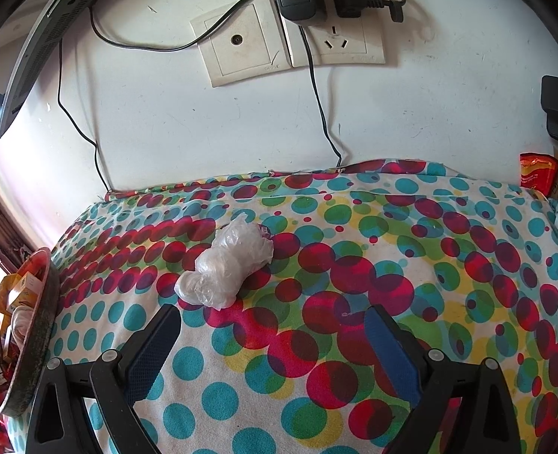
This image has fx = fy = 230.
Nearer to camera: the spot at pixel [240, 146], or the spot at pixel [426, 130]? The spot at pixel [426, 130].
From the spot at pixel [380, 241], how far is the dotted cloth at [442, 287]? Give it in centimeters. Around 5.8 centimetres.
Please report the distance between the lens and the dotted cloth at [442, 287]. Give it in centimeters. Around 12.0 centimetres.
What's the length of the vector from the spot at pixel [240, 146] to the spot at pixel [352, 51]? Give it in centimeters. Around 16.1 centimetres.
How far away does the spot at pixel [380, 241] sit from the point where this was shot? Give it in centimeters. Around 16.0 centimetres.
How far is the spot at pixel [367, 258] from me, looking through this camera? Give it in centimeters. Around 15.4 centimetres.
